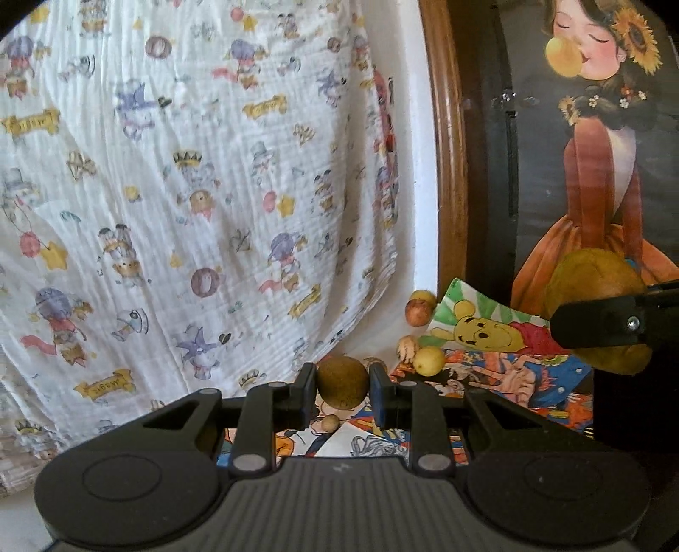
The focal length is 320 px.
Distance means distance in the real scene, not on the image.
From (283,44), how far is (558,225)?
823 mm

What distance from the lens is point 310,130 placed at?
1.375 ft

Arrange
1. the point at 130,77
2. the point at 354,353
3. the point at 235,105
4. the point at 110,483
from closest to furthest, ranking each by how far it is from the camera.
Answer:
the point at 110,483 < the point at 130,77 < the point at 235,105 < the point at 354,353

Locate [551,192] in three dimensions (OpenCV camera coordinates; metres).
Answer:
(0.596, -0.292, 0.717)

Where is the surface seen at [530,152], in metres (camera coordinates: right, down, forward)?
(0.539, -0.407, 0.715)

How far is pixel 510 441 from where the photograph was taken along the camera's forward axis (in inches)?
2.46

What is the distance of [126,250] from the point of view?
26.8 centimetres

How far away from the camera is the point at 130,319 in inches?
11.13

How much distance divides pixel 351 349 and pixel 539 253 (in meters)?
0.63

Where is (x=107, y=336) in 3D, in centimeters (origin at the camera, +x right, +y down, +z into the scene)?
(-24.8, 4.5, 26.4)

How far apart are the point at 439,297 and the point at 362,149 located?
0.44 metres

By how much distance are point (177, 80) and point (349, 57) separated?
0.33 m

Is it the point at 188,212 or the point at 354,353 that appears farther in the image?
the point at 354,353

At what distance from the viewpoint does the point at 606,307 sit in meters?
0.09

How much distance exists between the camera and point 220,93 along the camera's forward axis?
311mm

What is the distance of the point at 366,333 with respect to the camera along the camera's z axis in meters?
0.69

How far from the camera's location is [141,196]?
0.890ft

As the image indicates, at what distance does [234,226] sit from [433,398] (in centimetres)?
33.2

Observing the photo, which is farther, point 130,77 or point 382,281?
point 382,281

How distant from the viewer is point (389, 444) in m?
0.40

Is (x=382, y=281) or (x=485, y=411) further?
(x=382, y=281)

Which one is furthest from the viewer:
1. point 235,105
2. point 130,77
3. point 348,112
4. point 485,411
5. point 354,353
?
point 354,353

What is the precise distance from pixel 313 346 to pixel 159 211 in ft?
1.09
